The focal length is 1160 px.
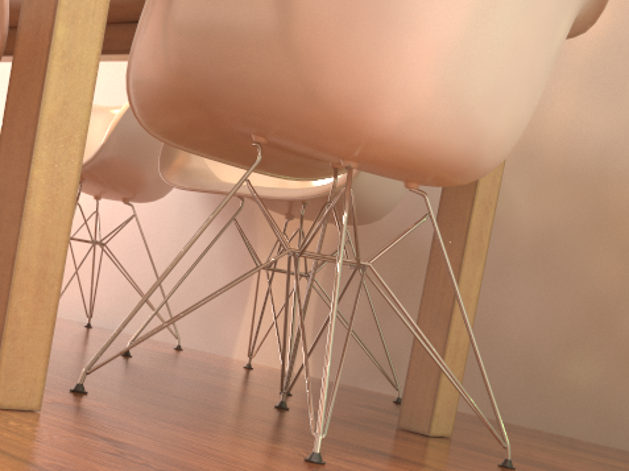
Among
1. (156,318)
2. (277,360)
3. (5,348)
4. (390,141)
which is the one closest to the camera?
(5,348)

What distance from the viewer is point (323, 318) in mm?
3319

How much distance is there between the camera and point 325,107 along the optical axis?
1.61m

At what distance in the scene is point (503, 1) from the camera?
1.61m

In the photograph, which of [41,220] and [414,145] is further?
[414,145]

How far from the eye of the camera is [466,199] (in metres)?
2.15

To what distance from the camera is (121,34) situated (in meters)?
2.86

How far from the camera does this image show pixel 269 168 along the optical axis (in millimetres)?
2054

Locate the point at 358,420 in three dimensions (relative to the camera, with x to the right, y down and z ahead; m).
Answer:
(0.08, 0.35, 2.18)

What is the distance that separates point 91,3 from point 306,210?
139 centimetres

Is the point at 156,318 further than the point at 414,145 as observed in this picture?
Yes

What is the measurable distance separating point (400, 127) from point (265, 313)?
1.92 m

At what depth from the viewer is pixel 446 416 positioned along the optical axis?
84.4 inches

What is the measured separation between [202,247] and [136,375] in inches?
56.6

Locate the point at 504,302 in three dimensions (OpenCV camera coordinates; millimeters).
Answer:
(477, 171, 2953)

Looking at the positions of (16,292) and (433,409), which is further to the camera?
(433,409)

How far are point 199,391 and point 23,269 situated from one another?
2.67 ft

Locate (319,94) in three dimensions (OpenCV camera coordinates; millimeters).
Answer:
(6, -187, 1603)

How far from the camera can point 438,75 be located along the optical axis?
159 centimetres

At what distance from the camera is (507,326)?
2.94 meters

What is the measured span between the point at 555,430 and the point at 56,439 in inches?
70.6

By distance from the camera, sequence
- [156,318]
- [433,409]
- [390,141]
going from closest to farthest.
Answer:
[390,141]
[433,409]
[156,318]

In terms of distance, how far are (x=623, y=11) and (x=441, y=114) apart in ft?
4.73
